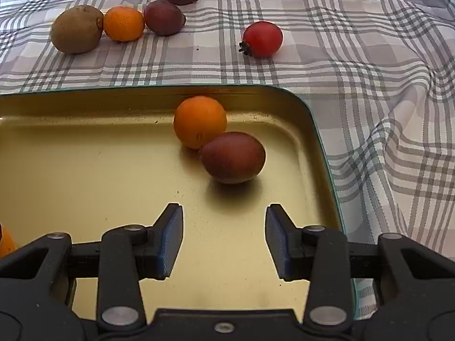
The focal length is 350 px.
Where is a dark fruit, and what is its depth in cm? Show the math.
Pixel: (234, 157)
Edge pixels: (209, 173), (259, 141)
Span in the image = √((259 - 209)² + (173 - 141)²) = 59 px
True span ≈ 3.9 cm
Depth = focal length × true span / span in the image = 350 × 3.9 / 59 = 23.1 cm
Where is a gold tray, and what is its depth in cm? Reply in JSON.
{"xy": [84, 164], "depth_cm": 25.8}
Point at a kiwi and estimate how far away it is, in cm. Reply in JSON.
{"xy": [76, 30], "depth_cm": 31.2}
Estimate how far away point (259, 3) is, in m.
0.39
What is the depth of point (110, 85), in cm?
29.9
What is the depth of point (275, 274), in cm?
20.4
